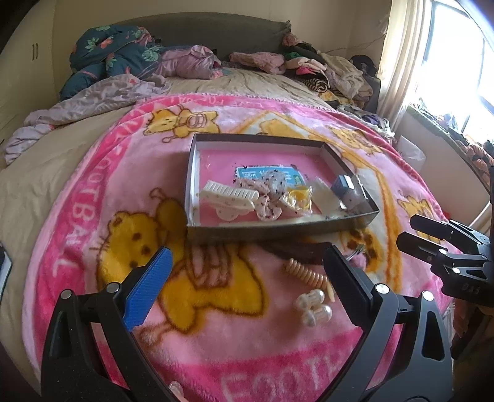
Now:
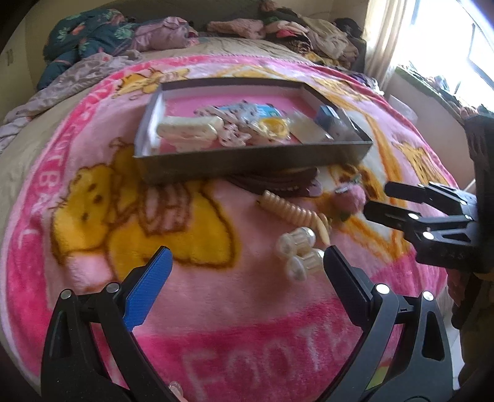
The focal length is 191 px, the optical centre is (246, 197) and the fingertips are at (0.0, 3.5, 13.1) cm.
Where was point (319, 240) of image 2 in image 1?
[327, 298]
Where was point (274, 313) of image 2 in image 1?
[290, 348]
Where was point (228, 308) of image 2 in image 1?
[257, 344]
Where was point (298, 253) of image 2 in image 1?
[311, 308]
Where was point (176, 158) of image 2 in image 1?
[221, 229]
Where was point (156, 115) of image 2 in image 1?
[193, 170]
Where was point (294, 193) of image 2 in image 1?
[311, 260]
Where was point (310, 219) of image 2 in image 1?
[321, 282]
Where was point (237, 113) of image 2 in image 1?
[269, 182]
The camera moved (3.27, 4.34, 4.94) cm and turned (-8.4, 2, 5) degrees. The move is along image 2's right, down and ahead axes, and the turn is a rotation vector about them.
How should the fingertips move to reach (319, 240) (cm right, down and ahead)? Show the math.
Match in image 1: (327, 298)
Lens distortion: too large to triangulate
Depth by eye ≈ 15.4 cm
Right of the camera ≈ 6.3 cm
Down from the camera ≈ 3.7 cm
Offset = (right, down, depth) - fingertips = (6.3, 3.7, 15.4) - (0.0, 3.5, 13.1) = (6.3, 0.2, 2.3) cm
Would the fingertips close on that exact spot? no
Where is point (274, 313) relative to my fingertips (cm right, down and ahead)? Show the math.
Match in image 1: (290, 348)
Lens distortion: too large to triangulate
Depth by eye ≈ 13.0 cm
Right of the camera ≈ 2.2 cm
Down from the camera ≈ 9.2 cm
Offset = (right, down, depth) - fingertips = (2.2, 9.2, 13.0) - (0.0, 3.5, 13.1) = (2.2, 5.7, -0.1) cm
Would the fingertips close on that exact spot? no
